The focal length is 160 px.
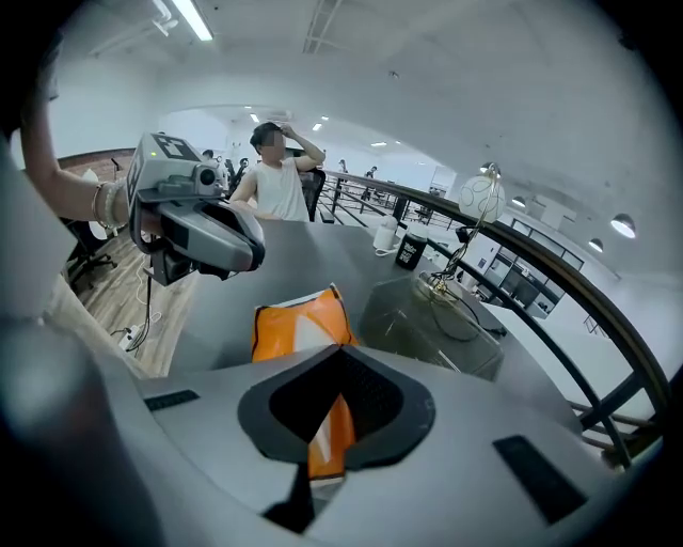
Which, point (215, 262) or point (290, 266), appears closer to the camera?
point (215, 262)

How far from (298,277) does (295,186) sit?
2.795ft

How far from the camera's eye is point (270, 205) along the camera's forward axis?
37.22 inches

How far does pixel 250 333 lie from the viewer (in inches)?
9.22

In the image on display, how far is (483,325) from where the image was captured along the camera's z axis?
353mm

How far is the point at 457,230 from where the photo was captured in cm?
32.9

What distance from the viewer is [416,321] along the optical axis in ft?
1.111

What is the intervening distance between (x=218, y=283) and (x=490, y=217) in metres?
0.664

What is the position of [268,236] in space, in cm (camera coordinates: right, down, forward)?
(-26.5, -12.0, 53.7)

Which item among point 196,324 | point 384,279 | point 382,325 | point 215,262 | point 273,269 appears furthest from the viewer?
point 384,279

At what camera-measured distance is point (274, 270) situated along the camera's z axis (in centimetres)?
38.7

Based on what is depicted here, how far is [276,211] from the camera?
96.2 cm

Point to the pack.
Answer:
[292, 327]

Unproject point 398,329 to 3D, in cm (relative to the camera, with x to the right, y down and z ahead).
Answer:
(11.3, 12.1, 30.9)

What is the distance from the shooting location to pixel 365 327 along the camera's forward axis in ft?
0.986

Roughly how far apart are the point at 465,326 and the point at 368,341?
0.279 metres

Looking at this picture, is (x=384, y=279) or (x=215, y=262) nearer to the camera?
(x=215, y=262)

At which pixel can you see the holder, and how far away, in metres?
(428, 315), 0.359 metres

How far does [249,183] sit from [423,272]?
1056mm
